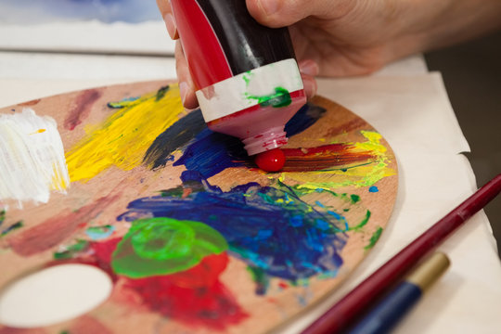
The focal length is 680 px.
Of the pair the yellow paint streak at x=123, y=135 and the red paint streak at x=191, y=295, the one farther out is the yellow paint streak.
Measured from the camera, the blue paint smear at x=254, y=224 is eleven inches away.
The distance between the lens and the green paint swirl at x=164, y=247 is ten inches.
